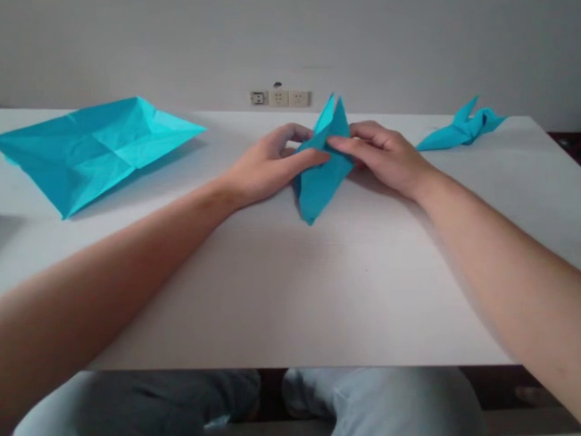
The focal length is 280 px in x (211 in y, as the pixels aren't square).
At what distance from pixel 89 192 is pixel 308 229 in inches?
10.33

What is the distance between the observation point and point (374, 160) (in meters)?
0.282

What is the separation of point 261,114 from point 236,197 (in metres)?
0.291

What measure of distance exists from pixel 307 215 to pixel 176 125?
9.16 inches

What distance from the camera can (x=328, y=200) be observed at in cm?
30.8

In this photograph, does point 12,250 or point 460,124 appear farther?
point 460,124

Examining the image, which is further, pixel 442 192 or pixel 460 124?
pixel 460 124

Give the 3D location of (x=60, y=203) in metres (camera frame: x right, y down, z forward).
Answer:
(-0.258, -0.022, 0.312)

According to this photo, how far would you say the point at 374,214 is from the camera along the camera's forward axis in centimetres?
31.4

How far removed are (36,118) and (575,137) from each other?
2.038 metres

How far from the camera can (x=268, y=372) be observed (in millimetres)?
700

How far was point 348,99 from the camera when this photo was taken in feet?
3.851

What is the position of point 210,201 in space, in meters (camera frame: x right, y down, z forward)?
(-0.074, -0.021, 0.258)

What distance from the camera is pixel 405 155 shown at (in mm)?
285

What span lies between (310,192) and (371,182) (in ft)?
0.281

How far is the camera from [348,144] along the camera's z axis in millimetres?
285

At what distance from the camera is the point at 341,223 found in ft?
1.007

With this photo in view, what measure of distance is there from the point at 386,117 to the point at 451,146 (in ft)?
3.178

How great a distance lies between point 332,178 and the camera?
305 millimetres

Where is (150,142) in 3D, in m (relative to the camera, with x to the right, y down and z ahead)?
(-0.185, -0.132, 0.365)
